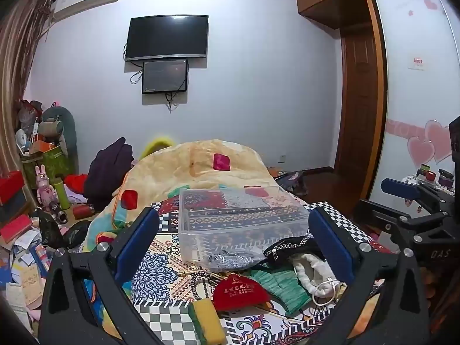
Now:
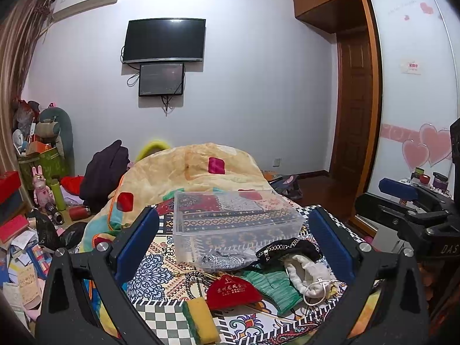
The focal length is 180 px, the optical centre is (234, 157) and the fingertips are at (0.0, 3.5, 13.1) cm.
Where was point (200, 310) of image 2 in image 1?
[206, 311]
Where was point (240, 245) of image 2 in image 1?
[247, 243]
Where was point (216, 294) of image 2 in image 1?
[223, 295]
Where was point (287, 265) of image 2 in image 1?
[295, 264]
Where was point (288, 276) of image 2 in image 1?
[296, 275]
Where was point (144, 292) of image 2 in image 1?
[149, 292]
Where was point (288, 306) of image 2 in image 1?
[296, 306]
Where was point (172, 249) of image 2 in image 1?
[177, 248]
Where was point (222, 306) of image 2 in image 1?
[229, 307]
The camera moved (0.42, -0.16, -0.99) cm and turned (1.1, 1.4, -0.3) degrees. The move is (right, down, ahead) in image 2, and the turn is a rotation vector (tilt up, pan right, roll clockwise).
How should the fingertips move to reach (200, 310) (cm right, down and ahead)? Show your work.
Match in image 1: (206, 311)
Lens distortion: too large to triangulate
Depth ≈ 16.3 cm
Right of the camera ≈ -4.3 cm
Down from the camera ≈ 19.3 cm
From the fingertips = (right, down, depth) - fingertips = (-4.3, 19.3, 16.3) - (0.0, 3.5, 13.1) = (-4.3, 15.8, 3.2) cm
Between the fingers? no
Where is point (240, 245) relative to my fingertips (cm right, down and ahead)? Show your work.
Match in image 1: (247, 243)
Lens distortion: small
Without the rotation = (247, 243) rotated by (-1.1, -1.4, 0.3) degrees = (242, 247)
Parallax in x = 242 - 240 = 2 px, too small to triangulate
Depth ≈ 30.4 cm
Right of the camera ≈ 1.0 cm
Down from the camera ≈ 16.2 cm
From the fingertips = (right, down, depth) - fingertips = (1.0, 16.2, 30.4) - (0.0, 3.5, 13.1) = (1.0, 12.7, 17.3) cm
Between the fingers? no
